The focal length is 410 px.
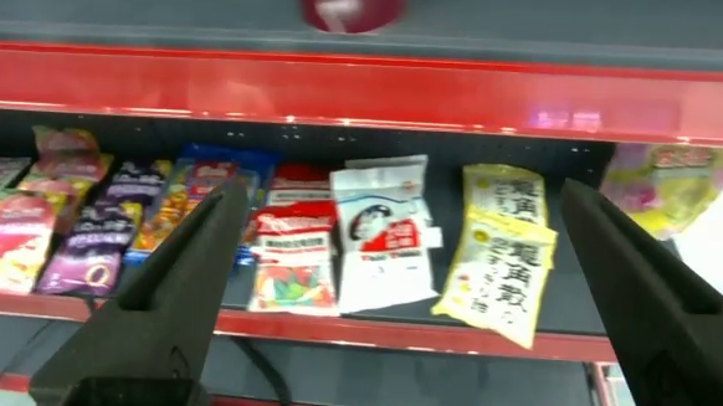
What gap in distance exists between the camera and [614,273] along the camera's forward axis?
95 millimetres

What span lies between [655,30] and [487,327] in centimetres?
40.3

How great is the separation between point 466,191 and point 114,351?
0.650 meters

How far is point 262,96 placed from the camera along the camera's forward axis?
0.241 m

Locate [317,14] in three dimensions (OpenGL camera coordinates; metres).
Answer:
(-0.024, 0.105, -0.229)

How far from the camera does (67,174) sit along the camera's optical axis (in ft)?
2.374

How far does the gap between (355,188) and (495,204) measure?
0.227 metres

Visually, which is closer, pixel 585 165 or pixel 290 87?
pixel 290 87

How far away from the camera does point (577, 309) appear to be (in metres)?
0.582

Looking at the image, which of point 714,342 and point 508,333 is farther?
point 508,333

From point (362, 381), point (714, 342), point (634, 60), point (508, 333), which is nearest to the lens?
point (714, 342)

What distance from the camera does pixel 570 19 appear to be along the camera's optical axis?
25.2 centimetres

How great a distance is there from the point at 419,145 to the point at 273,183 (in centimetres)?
25.9

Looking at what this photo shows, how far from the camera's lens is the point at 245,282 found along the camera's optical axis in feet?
1.991

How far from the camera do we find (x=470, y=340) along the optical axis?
0.563 meters

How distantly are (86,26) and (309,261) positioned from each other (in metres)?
0.404

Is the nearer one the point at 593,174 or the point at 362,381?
the point at 593,174

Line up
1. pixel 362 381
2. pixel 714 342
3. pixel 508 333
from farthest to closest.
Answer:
pixel 362 381, pixel 508 333, pixel 714 342

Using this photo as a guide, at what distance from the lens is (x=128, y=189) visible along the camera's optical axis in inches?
27.84

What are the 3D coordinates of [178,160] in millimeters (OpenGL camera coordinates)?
(-315, 72, -711)

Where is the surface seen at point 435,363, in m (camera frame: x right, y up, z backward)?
(0.165, -0.357, -0.900)

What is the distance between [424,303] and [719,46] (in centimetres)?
43.3

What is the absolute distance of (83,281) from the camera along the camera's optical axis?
608 mm
